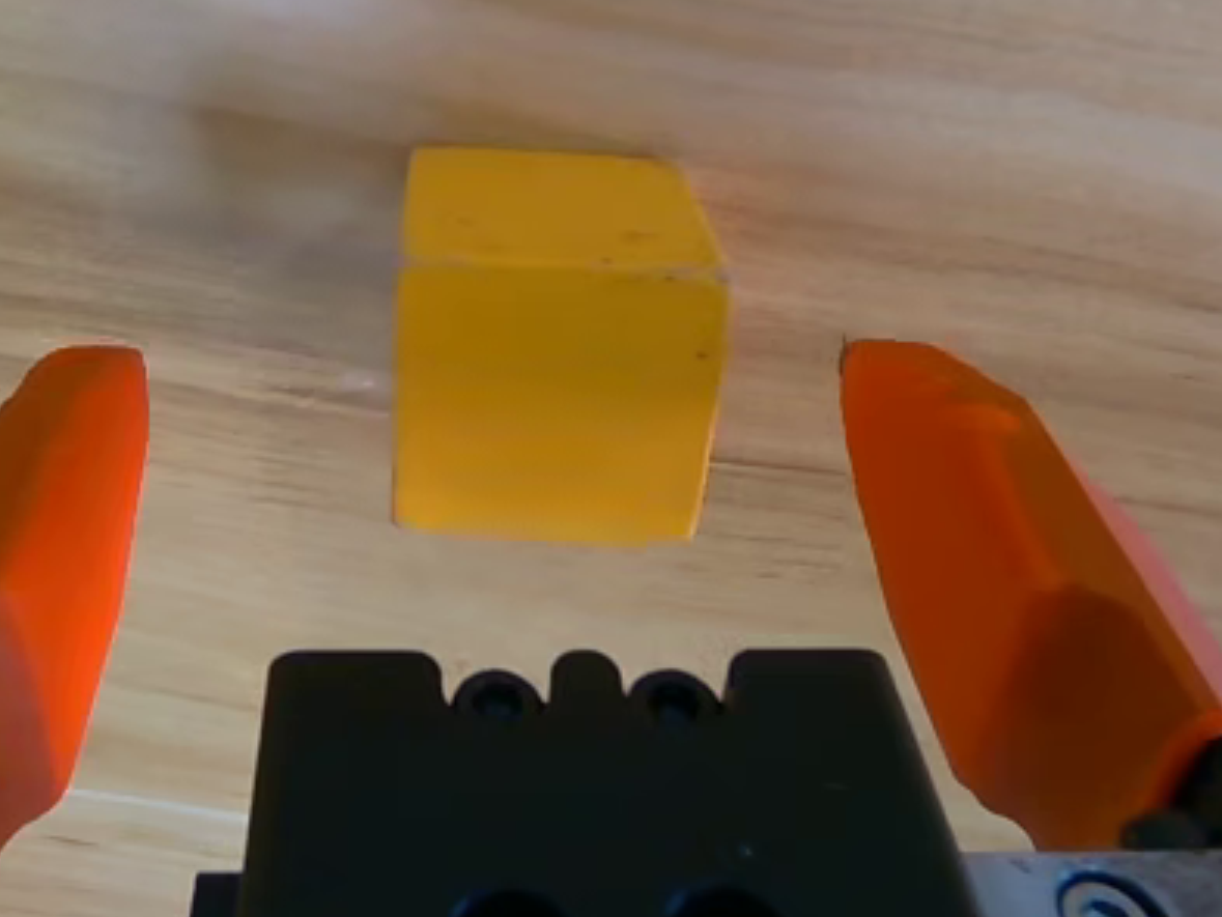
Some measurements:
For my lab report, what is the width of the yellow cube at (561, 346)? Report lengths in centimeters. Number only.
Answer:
3.9
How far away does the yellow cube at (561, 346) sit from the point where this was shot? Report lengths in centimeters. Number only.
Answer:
14.3
